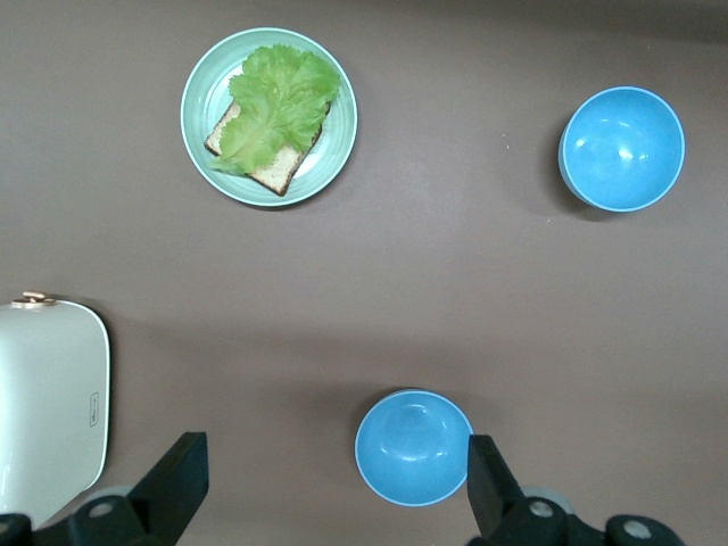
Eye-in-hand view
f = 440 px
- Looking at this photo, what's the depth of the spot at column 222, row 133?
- I'd say 47.7 centimetres.
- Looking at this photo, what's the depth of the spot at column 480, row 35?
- I'd say 50.7 centimetres.
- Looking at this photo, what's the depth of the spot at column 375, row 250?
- I'd say 52.5 centimetres.
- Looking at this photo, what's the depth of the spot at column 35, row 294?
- I'd say 50.1 centimetres.
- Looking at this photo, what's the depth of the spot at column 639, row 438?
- I'd say 54.7 centimetres.
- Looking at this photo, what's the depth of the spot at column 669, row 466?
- I'd say 55.1 centimetres.
